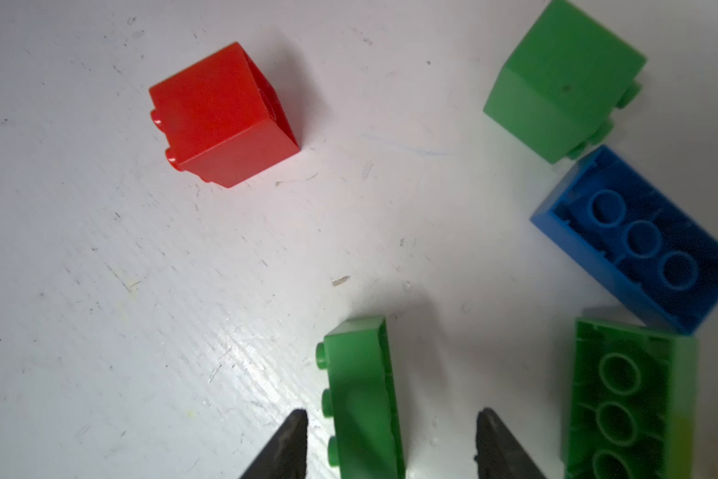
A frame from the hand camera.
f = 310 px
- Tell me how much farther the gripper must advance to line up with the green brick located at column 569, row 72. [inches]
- 2.3 inches
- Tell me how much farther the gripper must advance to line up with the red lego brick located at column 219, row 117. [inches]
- 2.3 inches
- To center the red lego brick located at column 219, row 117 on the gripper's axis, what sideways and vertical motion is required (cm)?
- left 6.4 centimetres; up 7.8 centimetres
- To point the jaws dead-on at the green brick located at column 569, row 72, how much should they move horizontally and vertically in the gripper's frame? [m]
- right 0.060 metres; up 0.092 metres
